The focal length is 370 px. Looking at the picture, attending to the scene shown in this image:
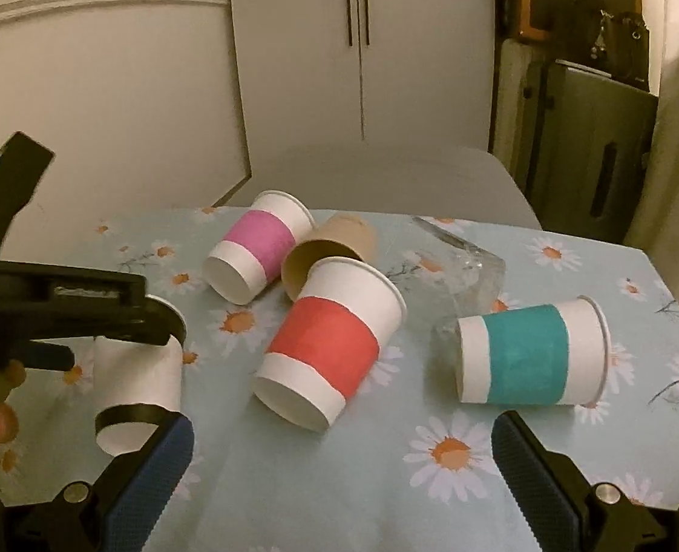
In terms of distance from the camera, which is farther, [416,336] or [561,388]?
[416,336]

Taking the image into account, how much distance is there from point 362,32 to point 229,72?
561mm

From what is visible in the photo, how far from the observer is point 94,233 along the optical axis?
47.5 cm

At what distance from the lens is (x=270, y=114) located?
4.708 ft

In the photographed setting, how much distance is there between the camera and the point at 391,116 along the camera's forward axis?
1350 millimetres

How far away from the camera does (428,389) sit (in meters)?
0.237

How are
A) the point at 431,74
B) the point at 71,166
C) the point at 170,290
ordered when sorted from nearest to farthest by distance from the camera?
the point at 170,290 < the point at 71,166 < the point at 431,74

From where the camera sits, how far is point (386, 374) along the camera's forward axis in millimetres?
249

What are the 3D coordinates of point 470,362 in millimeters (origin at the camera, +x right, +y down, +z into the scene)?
(74, 47, 196)

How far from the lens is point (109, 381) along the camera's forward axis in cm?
18.0

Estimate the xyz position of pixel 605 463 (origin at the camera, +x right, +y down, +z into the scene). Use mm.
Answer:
(172, 115, 170)

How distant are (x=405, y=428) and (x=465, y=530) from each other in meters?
0.075

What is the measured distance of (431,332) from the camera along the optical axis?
0.280m

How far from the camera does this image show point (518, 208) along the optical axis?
0.557 m

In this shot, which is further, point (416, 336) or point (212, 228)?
point (212, 228)

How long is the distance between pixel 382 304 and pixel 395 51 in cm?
131.1

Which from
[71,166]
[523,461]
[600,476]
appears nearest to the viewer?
[523,461]

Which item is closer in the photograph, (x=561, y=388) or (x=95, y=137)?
(x=561, y=388)

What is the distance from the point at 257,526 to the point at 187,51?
4.512 ft

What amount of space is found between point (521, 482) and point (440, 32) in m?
1.444

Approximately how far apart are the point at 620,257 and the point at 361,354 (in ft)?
1.220

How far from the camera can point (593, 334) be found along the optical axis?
0.176 m

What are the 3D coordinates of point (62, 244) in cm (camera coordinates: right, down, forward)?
(-66.2, -9.5, 70.8)
